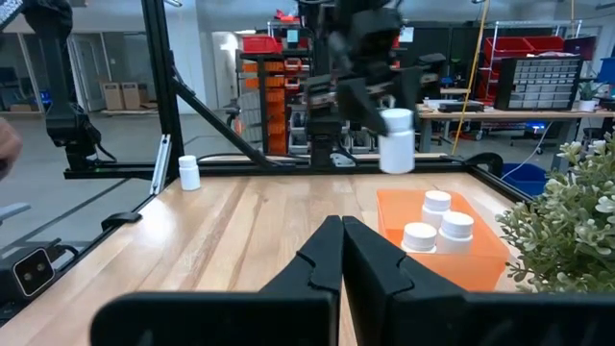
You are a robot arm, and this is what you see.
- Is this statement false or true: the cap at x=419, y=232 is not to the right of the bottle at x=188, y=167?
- false
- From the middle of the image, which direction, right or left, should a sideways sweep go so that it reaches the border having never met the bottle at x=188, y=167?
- right
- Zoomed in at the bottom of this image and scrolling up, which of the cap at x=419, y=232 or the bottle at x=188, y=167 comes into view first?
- the cap
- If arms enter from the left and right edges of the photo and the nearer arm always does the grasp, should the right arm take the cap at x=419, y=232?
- yes
